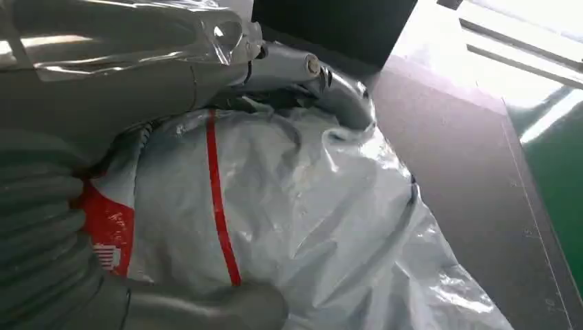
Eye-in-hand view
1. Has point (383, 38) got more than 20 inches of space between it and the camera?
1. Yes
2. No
2
